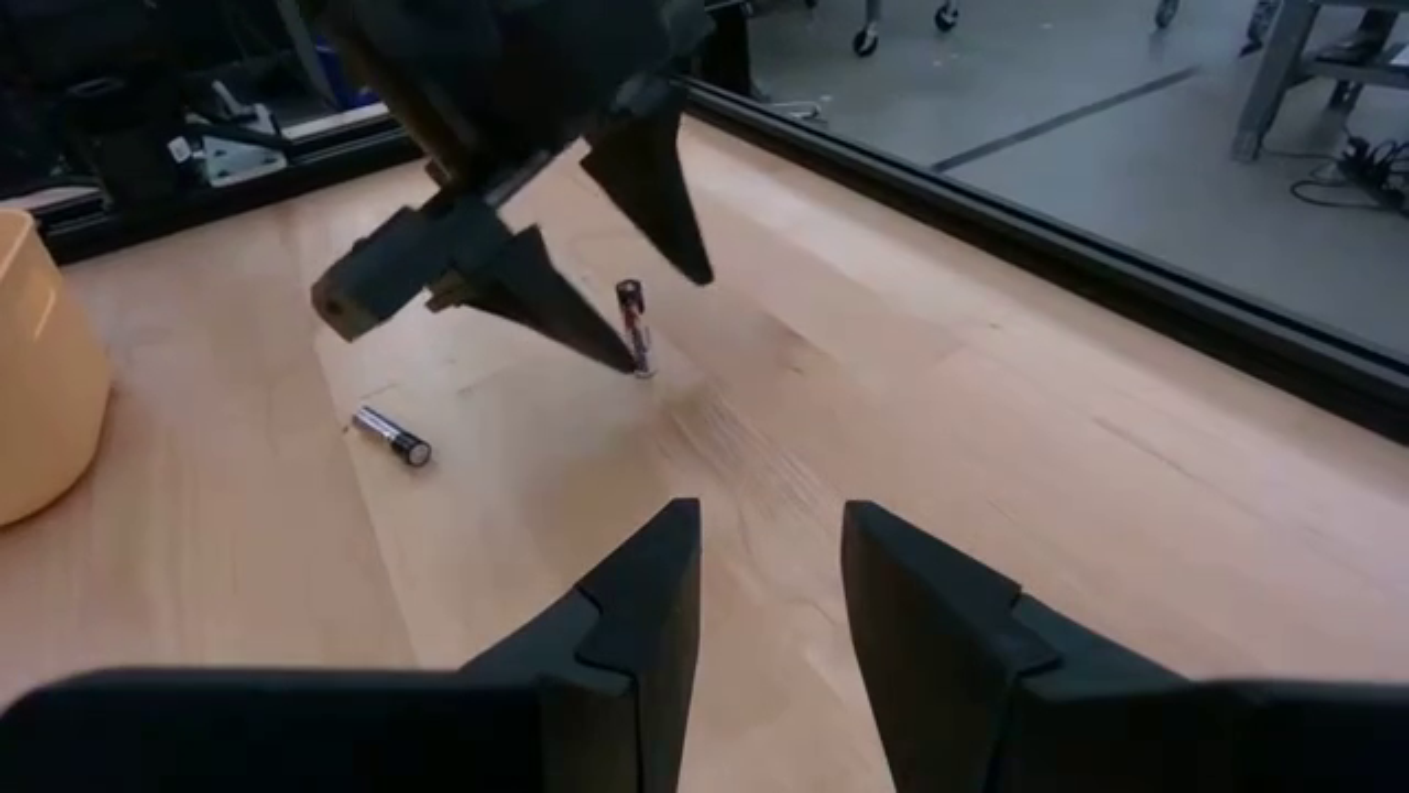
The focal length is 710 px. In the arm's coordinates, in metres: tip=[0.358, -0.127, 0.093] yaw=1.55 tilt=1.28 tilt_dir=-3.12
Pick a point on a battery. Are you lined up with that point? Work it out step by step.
Battery: pixel (628, 289)
Spot straight below the gripper: below the image
Error right in the image ≈ -0.050 m
Error up in the image ≈ 0.170 m
Image right, in the arm's axes = (cos(yaw), sin(yaw)) = (cos(1.55), sin(1.55)) = (0.021, 1.000)
Image up, in the arm's axes = (-sin(yaw), cos(yaw)) = (-1.000, 0.021)
Move = error right * image right + error up * image up = -0.050 * (0.021, 1.000) + 0.170 * (-1.000, 0.021) = (-0.171, -0.046) m
New position = tip + move = (0.358, -0.127) + (-0.171, -0.046) = (0.187, -0.173) m
Distance to move = sqrt((-0.171)^2 + (-0.046)^2) = 0.177 m
Lined up (within 0.02 m)? 0.177 >= 0.02, so no
